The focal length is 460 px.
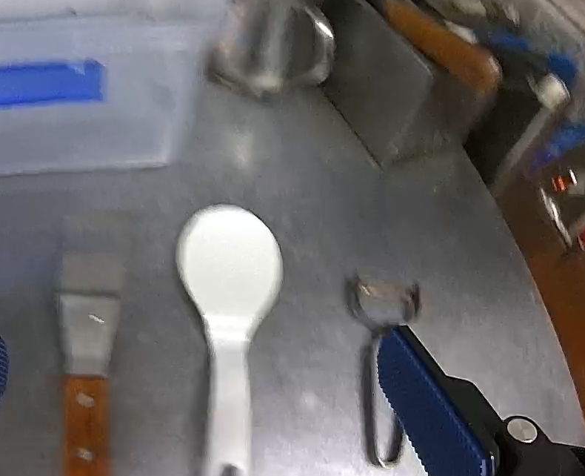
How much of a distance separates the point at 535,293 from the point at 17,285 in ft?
1.434

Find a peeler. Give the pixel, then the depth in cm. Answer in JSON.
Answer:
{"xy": [383, 317], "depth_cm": 33.4}

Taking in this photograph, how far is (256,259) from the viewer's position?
0.321 metres

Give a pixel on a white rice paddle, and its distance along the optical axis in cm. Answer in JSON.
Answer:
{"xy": [228, 280], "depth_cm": 30.8}

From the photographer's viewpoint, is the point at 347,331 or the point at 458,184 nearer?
the point at 347,331

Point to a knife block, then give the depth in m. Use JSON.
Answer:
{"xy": [404, 65], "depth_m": 0.356}

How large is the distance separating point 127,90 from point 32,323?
0.169m

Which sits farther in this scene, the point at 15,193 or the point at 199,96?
the point at 199,96

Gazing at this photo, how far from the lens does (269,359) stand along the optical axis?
0.293 meters

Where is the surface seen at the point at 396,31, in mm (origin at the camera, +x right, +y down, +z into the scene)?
(95, -169, 353)

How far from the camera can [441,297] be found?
0.359 m

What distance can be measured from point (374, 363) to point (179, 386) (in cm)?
13.4

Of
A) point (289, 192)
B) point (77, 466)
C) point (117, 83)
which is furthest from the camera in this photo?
point (289, 192)

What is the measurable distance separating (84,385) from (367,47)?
353 mm

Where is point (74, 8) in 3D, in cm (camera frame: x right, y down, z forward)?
(-25.9, -28.6, 46.5)

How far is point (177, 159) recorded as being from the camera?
14.52 inches

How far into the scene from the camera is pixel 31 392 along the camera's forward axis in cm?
23.4

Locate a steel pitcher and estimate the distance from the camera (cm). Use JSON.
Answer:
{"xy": [275, 28], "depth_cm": 37.4}

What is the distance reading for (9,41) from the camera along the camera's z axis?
0.208 m

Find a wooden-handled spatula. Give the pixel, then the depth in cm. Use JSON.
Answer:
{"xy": [86, 399], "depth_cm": 22.4}

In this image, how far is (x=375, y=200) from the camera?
0.398 m

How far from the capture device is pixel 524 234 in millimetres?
573
